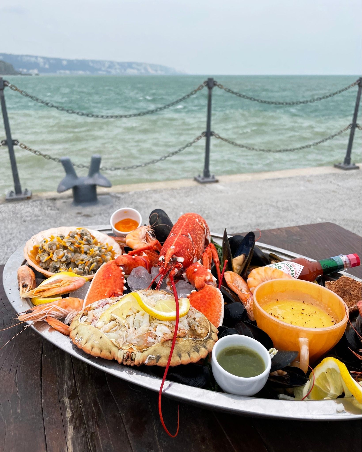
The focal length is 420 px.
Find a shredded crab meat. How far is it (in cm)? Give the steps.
Pixel: (141, 326)
Edges: (79, 320), (198, 330)
Apparent size = √((198 − 79)² + (330 − 320)²) = 119 px
True size ≈ 13.4 cm
Depth = focal length × true size / apparent size = 420 × 13.4 / 119 = 47.3 cm
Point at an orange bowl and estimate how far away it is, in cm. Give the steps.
Pixel: (296, 333)
Edges: (255, 289), (337, 341)
Apparent size = √((337 − 255)² + (341 − 289)²) = 97 px
True size ≈ 11.5 cm
Depth = focal length × true size / apparent size = 420 × 11.5 / 97 = 49.8 cm
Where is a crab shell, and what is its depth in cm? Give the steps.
Pixel: (145, 355)
Edges: (73, 342), (210, 350)
Apparent size = √((210 − 73)² + (350 − 342)²) = 137 px
True size ≈ 14.7 cm
Depth = focal length × true size / apparent size = 420 × 14.7 / 137 = 45.1 cm
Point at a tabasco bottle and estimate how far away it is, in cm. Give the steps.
Pixel: (316, 266)
Edges: (266, 266), (359, 262)
Apparent size = √((359 − 266)² + (266 − 262)²) = 93 px
True size ≈ 14.2 cm
Depth = focal length × true size / apparent size = 420 × 14.2 / 93 = 64.1 cm
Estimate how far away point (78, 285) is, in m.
0.582
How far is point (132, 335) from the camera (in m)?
0.470
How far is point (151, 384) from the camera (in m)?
0.430
